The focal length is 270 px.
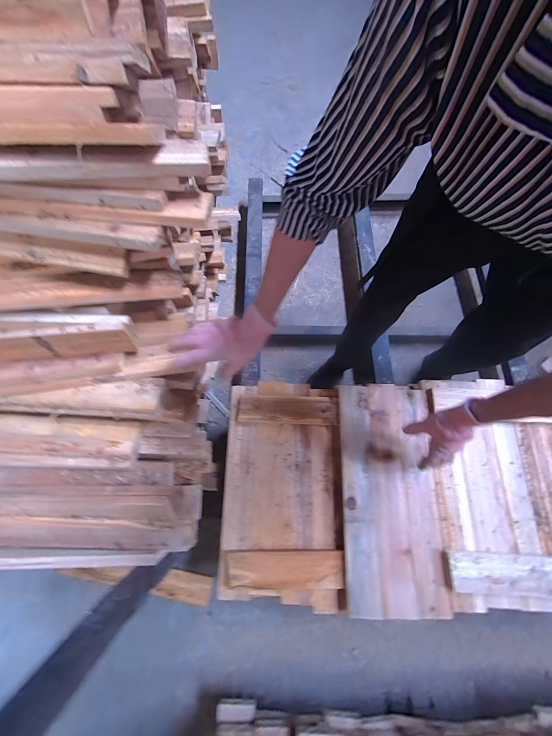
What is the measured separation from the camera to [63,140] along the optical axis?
0.369 meters

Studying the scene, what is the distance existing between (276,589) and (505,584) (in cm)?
48.1

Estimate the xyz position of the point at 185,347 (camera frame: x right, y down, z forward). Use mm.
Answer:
(-156, -36, 473)

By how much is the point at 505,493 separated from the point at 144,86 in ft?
3.608

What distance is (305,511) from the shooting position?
661 millimetres

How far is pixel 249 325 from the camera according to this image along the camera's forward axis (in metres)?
0.442

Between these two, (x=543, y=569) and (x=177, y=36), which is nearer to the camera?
(x=177, y=36)

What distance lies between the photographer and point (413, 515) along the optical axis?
0.623m

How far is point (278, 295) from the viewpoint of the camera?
1.407ft

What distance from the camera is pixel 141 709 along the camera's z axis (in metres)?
0.749

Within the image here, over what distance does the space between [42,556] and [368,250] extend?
1.304m

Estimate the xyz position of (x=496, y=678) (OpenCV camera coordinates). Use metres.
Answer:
(0.634, 0.892, 0.785)

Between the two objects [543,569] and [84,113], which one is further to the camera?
[543,569]

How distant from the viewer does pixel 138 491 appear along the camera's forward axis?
534 mm

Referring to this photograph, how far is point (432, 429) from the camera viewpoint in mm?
523

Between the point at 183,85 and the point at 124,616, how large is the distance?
1.123 meters

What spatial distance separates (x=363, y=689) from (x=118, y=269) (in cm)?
117.3

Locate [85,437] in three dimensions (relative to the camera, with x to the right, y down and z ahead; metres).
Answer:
(-0.390, 0.142, 0.560)

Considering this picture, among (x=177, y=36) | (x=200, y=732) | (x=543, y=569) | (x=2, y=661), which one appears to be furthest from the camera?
(x=2, y=661)

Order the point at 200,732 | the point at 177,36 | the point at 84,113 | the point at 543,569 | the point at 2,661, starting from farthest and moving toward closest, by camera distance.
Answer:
the point at 2,661, the point at 200,732, the point at 543,569, the point at 177,36, the point at 84,113

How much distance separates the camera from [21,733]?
0.246 m

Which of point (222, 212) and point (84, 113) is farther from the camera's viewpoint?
point (222, 212)

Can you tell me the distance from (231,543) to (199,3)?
1.174 metres
